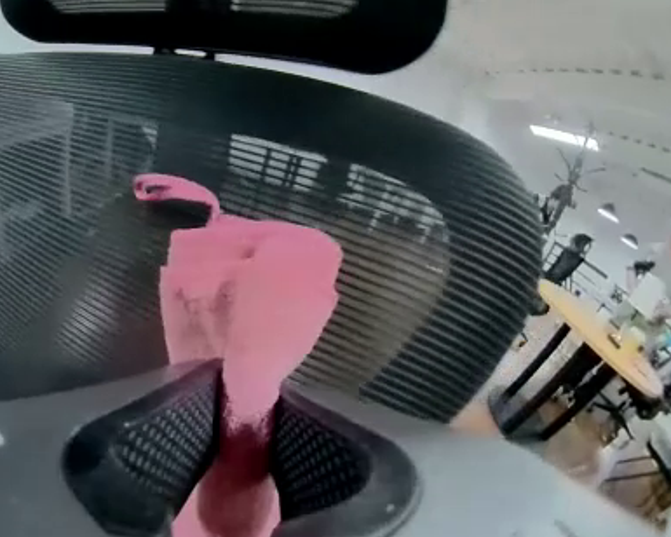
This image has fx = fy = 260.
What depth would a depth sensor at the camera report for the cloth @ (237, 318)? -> 9.8 centimeters
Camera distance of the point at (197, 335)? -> 10.5 centimeters
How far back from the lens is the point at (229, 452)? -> 9.0 centimeters
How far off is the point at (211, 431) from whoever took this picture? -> 8.6 centimeters
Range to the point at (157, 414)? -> 5.4 centimeters
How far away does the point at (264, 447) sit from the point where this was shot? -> 9.3 centimeters
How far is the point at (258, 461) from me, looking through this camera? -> 9.4 centimeters
